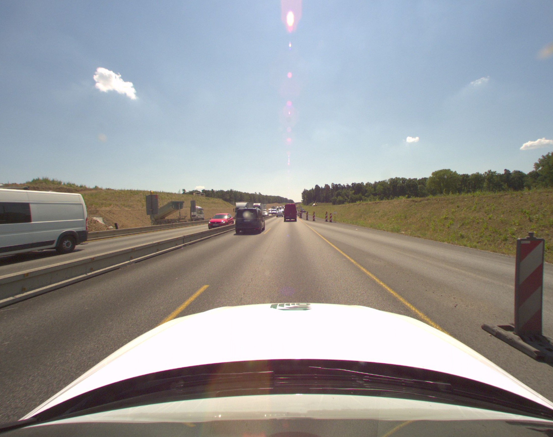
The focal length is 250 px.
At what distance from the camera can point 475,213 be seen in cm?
1523

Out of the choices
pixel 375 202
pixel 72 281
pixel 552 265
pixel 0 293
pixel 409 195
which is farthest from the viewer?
pixel 375 202

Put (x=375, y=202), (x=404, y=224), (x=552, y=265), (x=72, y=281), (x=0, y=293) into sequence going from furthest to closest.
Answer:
(x=375, y=202) → (x=404, y=224) → (x=552, y=265) → (x=72, y=281) → (x=0, y=293)

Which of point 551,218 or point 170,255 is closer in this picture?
point 170,255

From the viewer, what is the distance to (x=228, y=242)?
12.3 m

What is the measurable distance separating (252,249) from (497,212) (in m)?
14.4

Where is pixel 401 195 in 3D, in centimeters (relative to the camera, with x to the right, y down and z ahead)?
(1649, -298, 3140)

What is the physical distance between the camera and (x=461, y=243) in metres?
10.8

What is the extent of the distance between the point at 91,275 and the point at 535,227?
664 inches

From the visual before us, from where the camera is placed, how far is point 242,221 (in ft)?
53.2

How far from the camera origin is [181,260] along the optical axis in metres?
7.96

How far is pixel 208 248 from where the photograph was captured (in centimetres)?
1089

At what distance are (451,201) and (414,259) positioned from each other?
52.8 ft

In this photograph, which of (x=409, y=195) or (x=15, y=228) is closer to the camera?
(x=15, y=228)

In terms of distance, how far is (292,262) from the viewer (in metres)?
7.26

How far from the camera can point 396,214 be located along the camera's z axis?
85.0ft

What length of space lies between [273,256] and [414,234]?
10.5 meters

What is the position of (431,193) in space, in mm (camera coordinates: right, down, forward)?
(16432, -2571, 25193)

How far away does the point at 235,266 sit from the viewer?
7.13 m

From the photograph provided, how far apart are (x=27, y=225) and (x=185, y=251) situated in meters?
5.16

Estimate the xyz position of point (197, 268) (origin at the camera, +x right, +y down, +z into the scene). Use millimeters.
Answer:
(-2146, 1339, 6873)

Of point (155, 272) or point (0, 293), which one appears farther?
point (155, 272)

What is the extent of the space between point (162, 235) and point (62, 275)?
13.2 metres
